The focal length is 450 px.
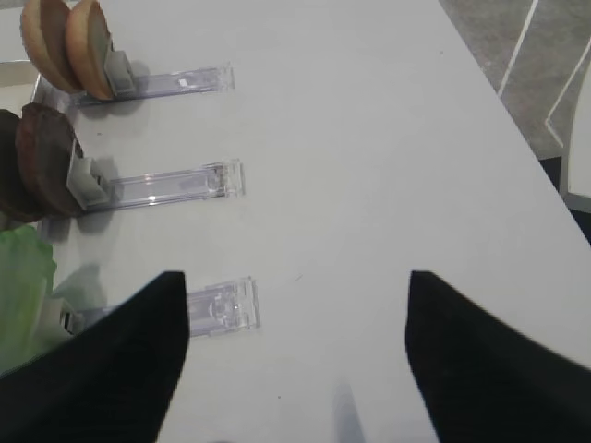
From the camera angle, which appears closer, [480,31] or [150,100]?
[150,100]

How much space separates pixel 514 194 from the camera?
392mm

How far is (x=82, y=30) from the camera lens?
0.404m

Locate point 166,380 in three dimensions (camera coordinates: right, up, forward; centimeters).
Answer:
(-3.0, -4.0, 10.5)

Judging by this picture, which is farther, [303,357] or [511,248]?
[511,248]

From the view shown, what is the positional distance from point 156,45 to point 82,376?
0.535 metres

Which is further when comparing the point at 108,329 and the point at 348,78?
the point at 348,78

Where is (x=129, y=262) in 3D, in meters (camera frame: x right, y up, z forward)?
(-0.135, -0.044, 0.364)

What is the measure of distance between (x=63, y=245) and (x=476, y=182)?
358 mm

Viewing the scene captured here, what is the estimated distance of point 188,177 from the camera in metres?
0.416

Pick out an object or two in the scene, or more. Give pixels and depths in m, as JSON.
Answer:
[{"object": "meat patties", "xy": [42, 158], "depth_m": 0.329}]

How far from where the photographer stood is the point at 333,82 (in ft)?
1.607

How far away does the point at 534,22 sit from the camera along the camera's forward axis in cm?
183.4

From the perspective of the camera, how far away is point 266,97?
0.479 meters

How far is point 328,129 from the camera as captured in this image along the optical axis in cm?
44.7

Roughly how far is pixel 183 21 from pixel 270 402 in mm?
470

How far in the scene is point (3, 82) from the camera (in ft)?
1.613

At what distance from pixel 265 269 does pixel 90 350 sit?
0.278 meters
